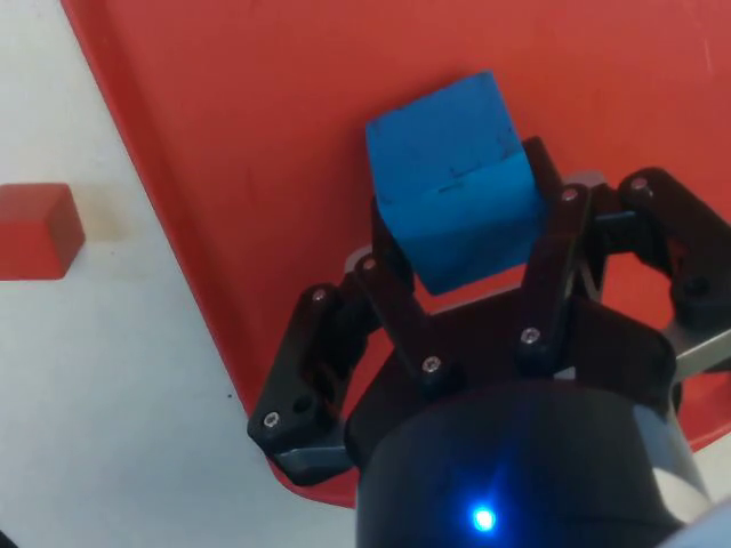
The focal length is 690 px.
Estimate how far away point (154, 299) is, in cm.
33.0
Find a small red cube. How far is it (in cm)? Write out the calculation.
Position in the image: (35, 228)
Endpoints: (42, 183), (42, 280)
Size in pixels = 280 − 183 = 97 px
Real size ≈ 4.1 cm
Depth = focal length × real size ÷ size in pixels = 690 × 4.1 ÷ 97 = 29.2 cm
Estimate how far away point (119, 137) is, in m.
0.282
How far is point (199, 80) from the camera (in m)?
0.267
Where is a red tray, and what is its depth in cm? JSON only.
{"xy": [229, 137], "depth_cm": 28.1}
